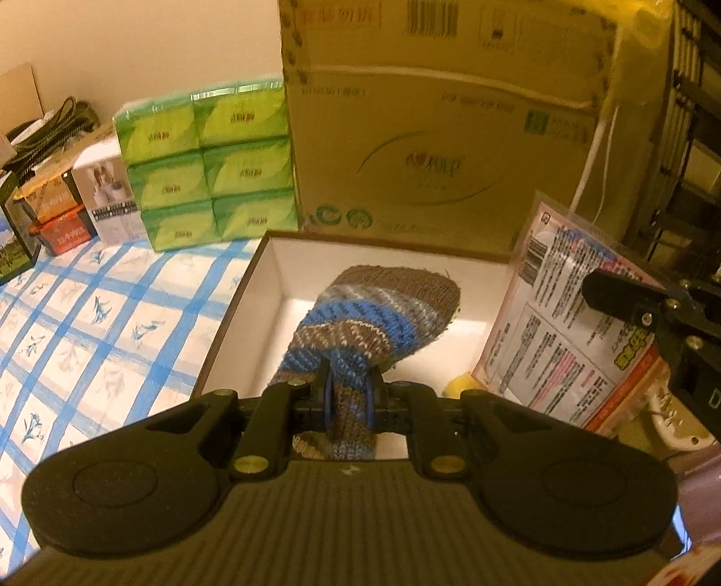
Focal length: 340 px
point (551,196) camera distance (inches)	15.3
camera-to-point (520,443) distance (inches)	2.4
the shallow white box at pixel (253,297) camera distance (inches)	13.2
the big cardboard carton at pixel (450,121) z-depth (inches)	13.8
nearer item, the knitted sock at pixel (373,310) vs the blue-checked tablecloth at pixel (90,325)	knitted sock
